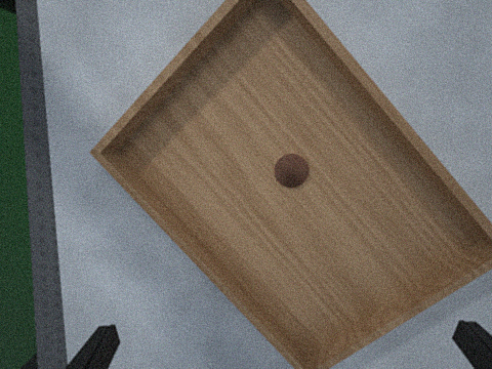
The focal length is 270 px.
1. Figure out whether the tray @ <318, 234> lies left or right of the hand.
right
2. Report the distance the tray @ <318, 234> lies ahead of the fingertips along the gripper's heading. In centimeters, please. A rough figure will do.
11 centimeters
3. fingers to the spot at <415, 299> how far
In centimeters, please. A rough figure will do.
15 centimeters
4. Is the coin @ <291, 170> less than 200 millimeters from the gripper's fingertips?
yep
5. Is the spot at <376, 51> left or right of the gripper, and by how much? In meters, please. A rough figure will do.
right 0.07 meters
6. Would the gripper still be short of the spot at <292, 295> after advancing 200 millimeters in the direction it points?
nope
